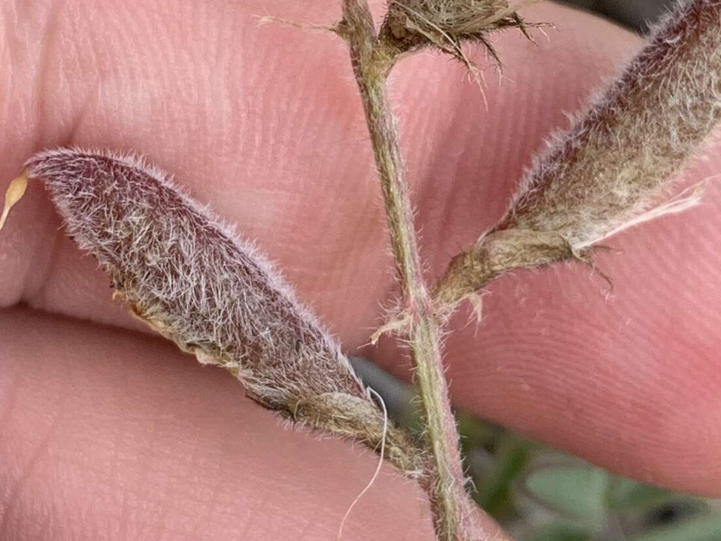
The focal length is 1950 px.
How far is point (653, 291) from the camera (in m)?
0.095
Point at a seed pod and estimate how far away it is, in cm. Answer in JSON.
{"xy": [647, 120], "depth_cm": 8.0}
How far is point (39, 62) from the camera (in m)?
0.092
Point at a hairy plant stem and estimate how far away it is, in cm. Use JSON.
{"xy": [397, 213], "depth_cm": 7.9}
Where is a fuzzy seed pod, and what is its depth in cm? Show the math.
Pixel: (212, 294)
Endpoints: (37, 154), (416, 469)
Apparent size = sqrt((416 - 37)^2 + (469 - 154)^2) = 493 px
Physical size: about 2.0 cm
Distance from the camera = focal length * physical size / apparent size = 1950 * 2.0 / 493 = 7.9 cm
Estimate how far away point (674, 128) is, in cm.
7.9
